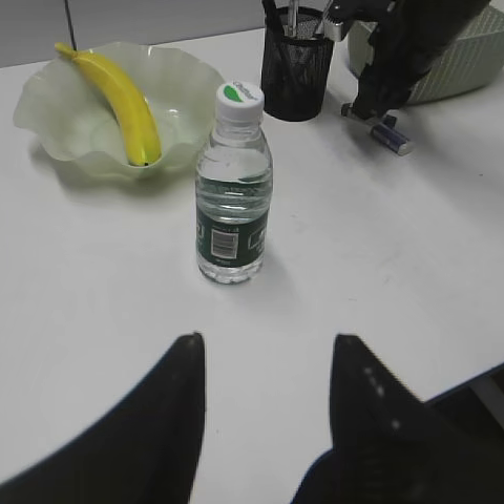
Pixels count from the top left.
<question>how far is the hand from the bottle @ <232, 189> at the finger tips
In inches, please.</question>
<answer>Roughly 9.7 inches</answer>
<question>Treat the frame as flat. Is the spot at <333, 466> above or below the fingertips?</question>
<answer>Below</answer>
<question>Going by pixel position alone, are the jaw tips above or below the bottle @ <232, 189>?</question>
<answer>Below</answer>
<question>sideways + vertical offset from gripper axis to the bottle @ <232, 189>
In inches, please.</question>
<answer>Left by 0.8 inches, then down by 1.0 inches</answer>
